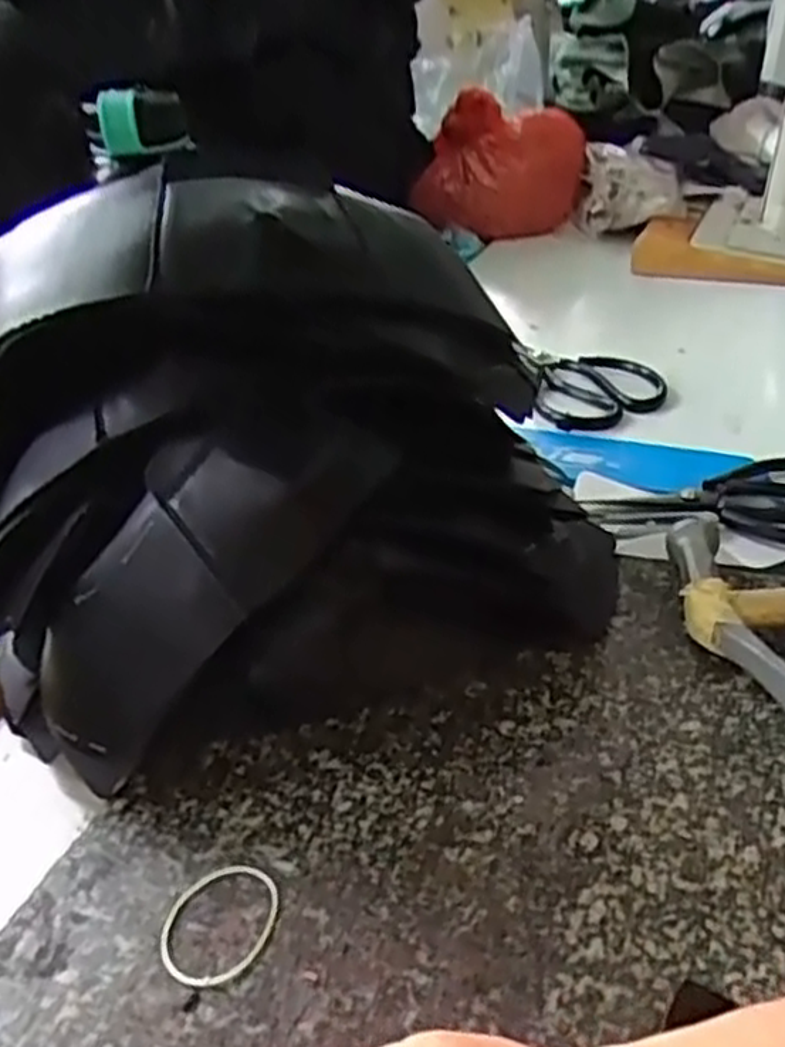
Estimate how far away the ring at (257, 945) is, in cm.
37.5
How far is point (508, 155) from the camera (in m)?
1.06
